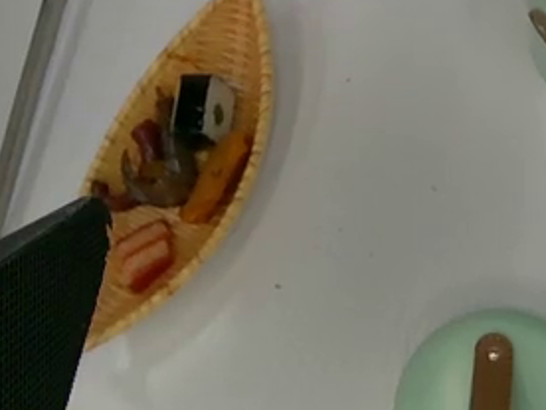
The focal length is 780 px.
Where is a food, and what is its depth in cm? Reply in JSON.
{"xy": [224, 165], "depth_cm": 45.3}
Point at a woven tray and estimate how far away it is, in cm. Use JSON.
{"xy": [224, 42], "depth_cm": 49.8}
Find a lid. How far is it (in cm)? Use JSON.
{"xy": [515, 403], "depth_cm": 37.5}
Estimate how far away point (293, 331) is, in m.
0.445
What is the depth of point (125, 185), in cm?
47.7
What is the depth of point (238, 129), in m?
0.483
